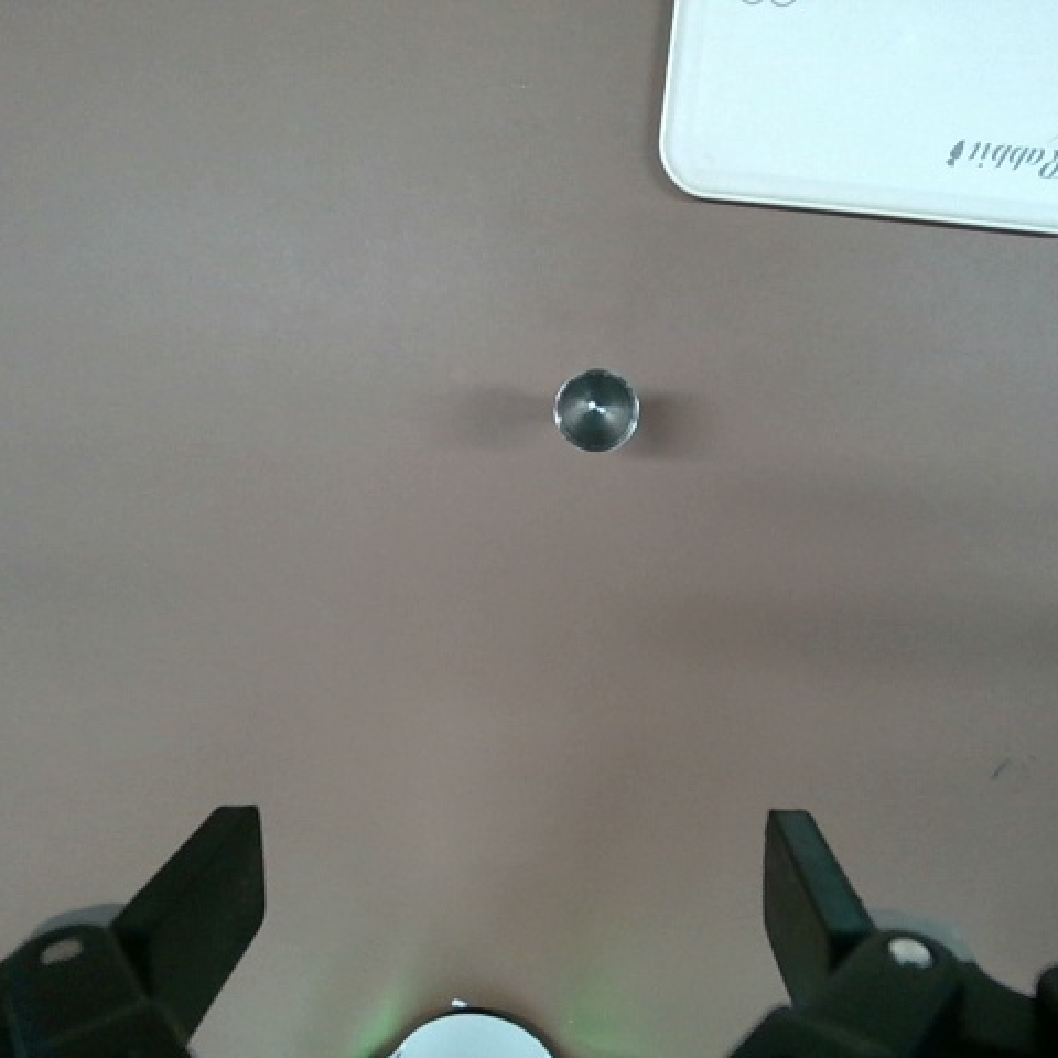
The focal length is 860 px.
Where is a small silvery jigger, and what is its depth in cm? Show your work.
Position in the image: (596, 413)
Edges: (558, 392), (635, 430)
Apparent size = sqrt((635 - 558)^2 + (430 - 392)^2) = 86 px
Physical size: about 5.9 cm
Depth = focal length * physical size / apparent size = 860 * 5.9 / 86 = 59.0 cm
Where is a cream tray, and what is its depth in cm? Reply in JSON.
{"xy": [737, 135], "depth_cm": 55.6}
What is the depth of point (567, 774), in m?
0.653
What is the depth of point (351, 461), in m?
0.610
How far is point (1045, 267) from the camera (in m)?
0.570
